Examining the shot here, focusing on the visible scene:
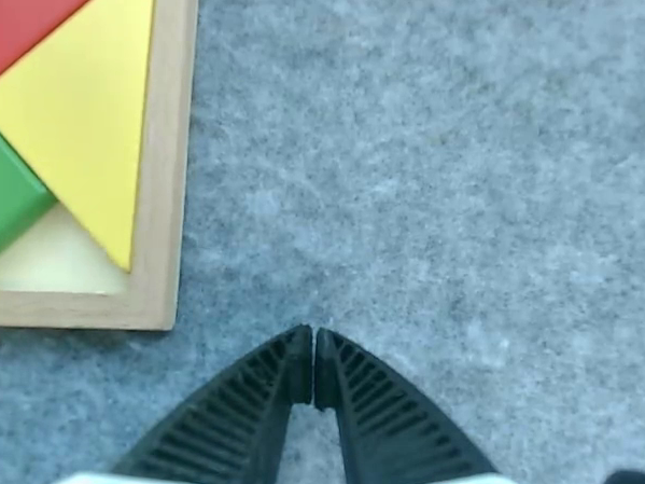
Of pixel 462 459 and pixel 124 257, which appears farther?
pixel 124 257

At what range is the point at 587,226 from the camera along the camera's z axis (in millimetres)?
138

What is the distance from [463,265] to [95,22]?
12.8cm

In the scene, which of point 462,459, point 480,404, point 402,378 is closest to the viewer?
point 462,459

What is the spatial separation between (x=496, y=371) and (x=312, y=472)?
0.057 m

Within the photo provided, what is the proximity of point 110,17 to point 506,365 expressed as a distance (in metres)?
0.151

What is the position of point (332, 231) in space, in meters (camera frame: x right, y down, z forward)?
(0.003, -0.003, 0.141)

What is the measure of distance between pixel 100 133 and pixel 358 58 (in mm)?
78

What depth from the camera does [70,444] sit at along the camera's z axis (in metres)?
0.135

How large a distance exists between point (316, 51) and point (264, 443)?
0.372ft

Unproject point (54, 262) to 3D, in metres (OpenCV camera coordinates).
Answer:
(-0.076, 0.006, 0.142)

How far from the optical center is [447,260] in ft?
0.453

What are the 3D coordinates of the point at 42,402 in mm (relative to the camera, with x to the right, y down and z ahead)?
(-77, 44, 137)

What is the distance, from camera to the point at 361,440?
88 millimetres

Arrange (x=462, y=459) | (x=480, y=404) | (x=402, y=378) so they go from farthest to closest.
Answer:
(x=480, y=404) > (x=402, y=378) > (x=462, y=459)

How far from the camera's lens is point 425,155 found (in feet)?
0.471

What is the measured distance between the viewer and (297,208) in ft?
0.468

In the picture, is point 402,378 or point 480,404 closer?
point 402,378

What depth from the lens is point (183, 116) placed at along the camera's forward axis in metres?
0.142

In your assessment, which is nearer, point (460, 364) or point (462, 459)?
point (462, 459)

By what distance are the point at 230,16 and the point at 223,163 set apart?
0.047 metres

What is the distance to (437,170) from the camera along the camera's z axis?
0.468ft

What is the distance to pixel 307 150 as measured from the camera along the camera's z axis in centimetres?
14.5
